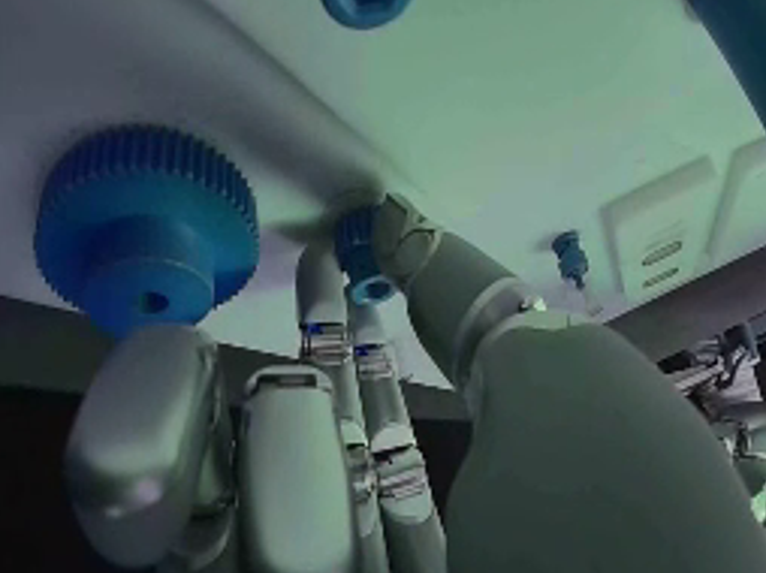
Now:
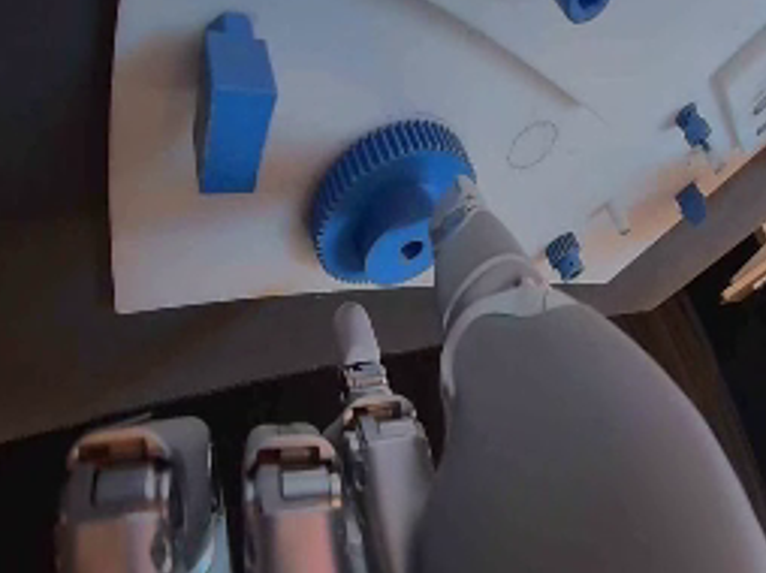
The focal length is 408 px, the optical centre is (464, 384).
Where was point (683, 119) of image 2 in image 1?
[560, 245]
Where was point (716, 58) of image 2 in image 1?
[609, 186]
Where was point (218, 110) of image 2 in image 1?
moved
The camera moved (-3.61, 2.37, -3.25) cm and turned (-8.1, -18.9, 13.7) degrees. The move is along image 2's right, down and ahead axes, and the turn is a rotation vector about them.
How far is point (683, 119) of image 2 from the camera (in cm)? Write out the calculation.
In image 1: (560, 245)
Lens distortion: too large to triangulate
Depth by eye: about 18.0 cm
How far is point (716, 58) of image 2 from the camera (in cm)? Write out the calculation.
In image 1: (609, 186)
Lens distortion: too large to triangulate
Depth by eye: about 14.8 cm
